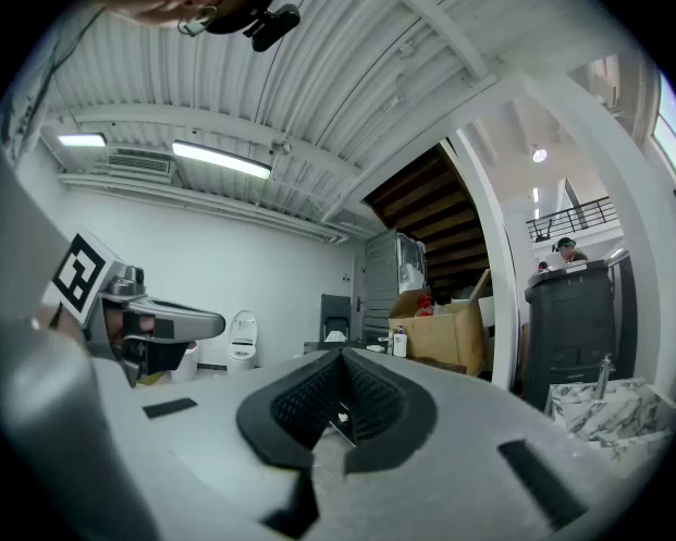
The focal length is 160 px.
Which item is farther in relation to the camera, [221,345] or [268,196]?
[268,196]

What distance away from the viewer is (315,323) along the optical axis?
2.910 metres

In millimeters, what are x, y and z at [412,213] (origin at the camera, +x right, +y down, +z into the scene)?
(1054, -807, 2146)

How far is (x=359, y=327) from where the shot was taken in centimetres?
334.2

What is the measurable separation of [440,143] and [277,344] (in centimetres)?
348.7

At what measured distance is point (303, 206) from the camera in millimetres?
2762

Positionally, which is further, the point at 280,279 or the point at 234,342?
the point at 280,279

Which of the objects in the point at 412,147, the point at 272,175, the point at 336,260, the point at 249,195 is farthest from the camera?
the point at 336,260

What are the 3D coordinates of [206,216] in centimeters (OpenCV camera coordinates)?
(-221.6, -90.8, 225.1)

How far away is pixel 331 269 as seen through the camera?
3.321 metres

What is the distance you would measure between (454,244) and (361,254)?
2101 mm

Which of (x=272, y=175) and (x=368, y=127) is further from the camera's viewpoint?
(x=272, y=175)

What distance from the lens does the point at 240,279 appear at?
241.1 centimetres

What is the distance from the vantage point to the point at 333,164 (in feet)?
5.529

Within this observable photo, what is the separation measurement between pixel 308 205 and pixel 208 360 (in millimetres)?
2990

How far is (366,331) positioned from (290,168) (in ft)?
7.332

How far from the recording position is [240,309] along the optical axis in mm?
2319

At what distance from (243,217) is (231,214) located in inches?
7.94

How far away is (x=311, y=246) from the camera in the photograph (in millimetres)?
3198

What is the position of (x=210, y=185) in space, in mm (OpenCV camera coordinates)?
(-2046, -1354, 2066)

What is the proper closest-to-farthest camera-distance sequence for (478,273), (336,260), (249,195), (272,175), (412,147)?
(412,147) → (272,175) → (478,273) → (249,195) → (336,260)

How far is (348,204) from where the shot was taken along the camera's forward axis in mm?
2301

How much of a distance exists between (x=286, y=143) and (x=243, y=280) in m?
2.070
